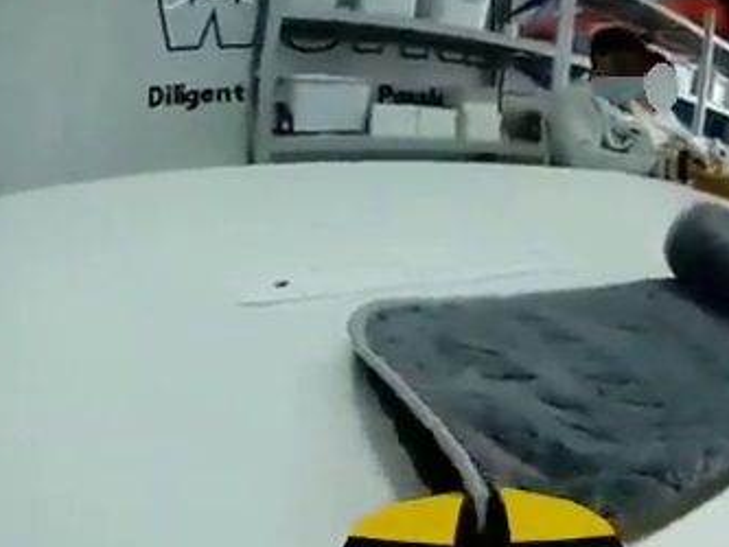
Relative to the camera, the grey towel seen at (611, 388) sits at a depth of 173 millimeters.
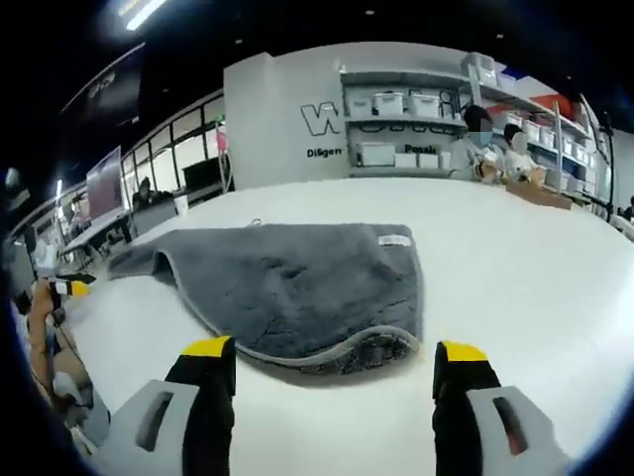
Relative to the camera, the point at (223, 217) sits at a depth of 629 millimeters.
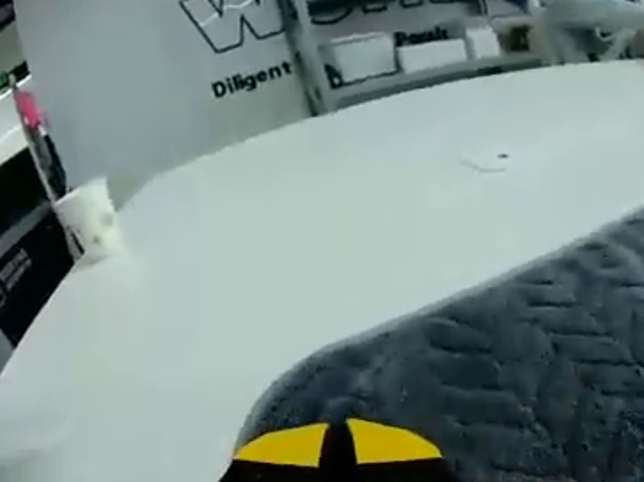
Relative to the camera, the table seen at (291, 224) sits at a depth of 311 millimeters.
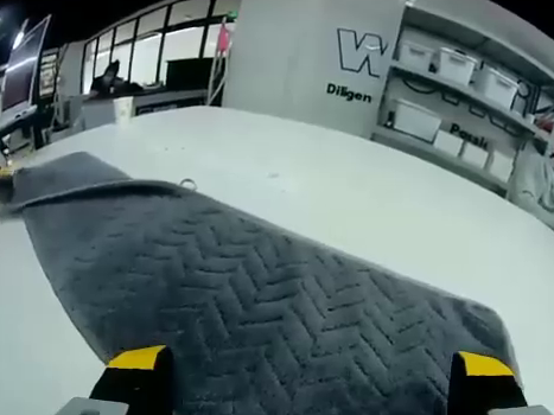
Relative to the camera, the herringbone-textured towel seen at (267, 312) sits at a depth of 148 millimeters.
